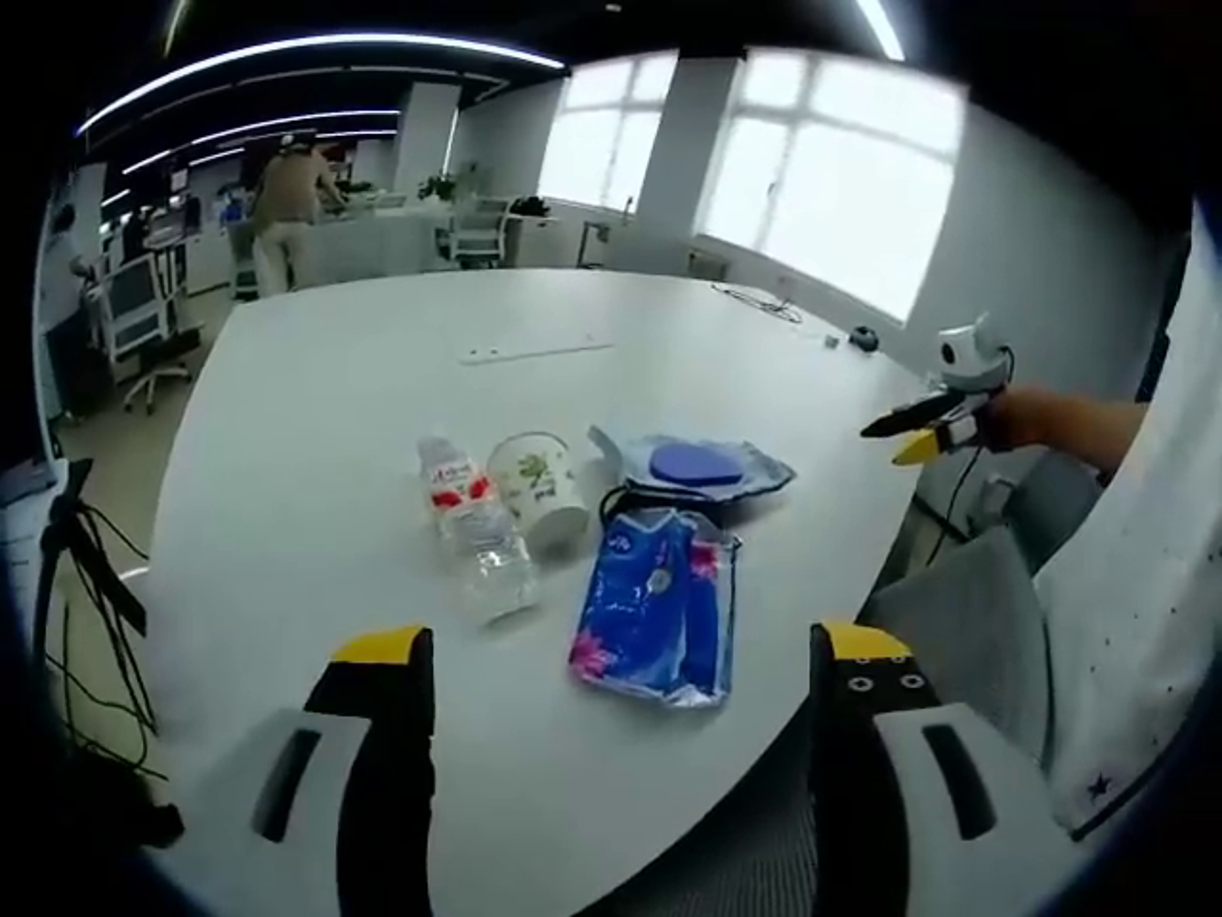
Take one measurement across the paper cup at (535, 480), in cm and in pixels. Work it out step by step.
Real size ≈ 9.6 cm
Edges: (520, 434), (556, 545)
Size in pixels = √((556 - 520)² + (545 - 434)²) = 117 px
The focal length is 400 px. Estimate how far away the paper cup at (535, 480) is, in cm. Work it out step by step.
Distance from the camera = focal length · real size / size in pixels = 400 · 9.6 / 117 = 32.8 cm
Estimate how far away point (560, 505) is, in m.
0.293
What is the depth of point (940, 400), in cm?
35.0
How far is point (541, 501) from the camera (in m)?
0.294
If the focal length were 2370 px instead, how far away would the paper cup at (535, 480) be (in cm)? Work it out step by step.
Distance from the camera = focal length · real size / size in pixels = 2370 · 9.6 / 117 = 194.5 cm
